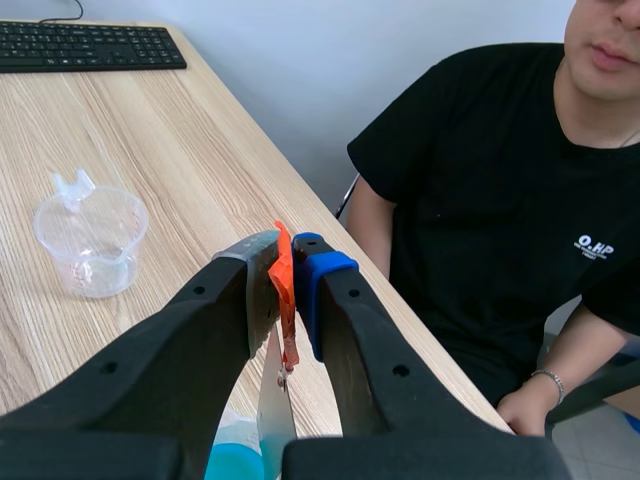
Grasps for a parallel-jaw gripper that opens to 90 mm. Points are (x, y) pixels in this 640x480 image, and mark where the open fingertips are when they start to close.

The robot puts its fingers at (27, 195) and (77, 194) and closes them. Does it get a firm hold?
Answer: No

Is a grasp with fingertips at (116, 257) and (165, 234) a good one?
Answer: No

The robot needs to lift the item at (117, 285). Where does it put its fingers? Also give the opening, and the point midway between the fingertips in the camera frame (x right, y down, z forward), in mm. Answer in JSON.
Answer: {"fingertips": [[27, 222], [84, 221]], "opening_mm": 48, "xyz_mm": [-263, -16, 378]}

